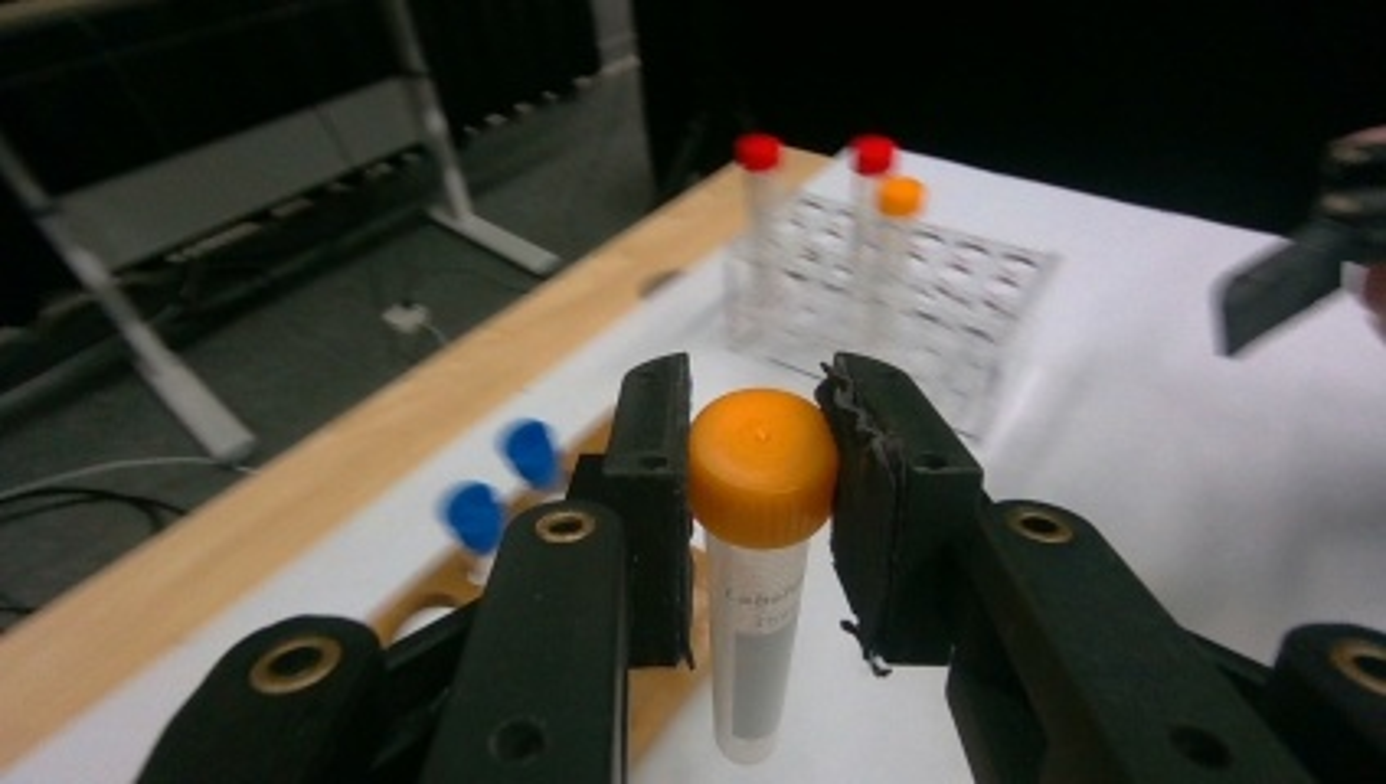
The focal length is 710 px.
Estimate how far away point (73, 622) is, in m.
0.346
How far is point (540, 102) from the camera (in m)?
2.416
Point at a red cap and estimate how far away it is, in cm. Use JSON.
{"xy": [756, 145], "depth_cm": 34.9}
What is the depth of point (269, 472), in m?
0.413
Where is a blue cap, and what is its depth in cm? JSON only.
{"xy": [475, 514], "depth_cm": 19.8}
